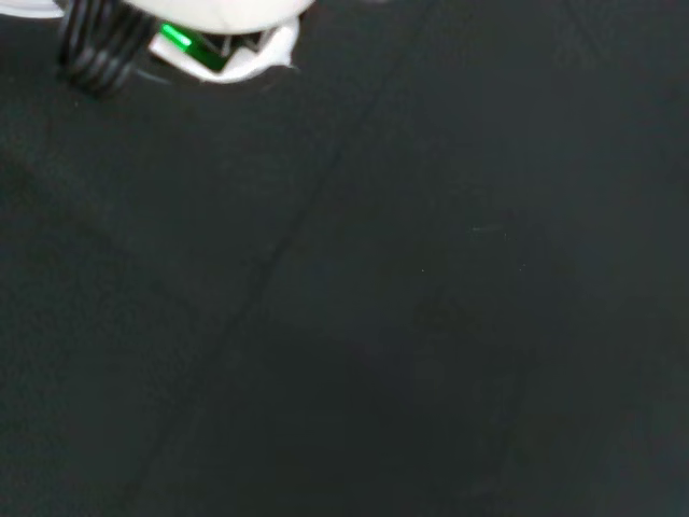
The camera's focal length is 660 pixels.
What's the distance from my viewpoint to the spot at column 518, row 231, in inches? 19.7 inches
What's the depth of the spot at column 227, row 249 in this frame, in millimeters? 347 millimeters
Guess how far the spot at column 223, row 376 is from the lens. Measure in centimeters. 33.8 centimeters
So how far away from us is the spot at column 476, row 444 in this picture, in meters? 0.446 meters
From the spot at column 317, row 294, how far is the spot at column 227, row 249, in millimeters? 61 millimeters
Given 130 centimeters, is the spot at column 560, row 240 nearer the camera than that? yes
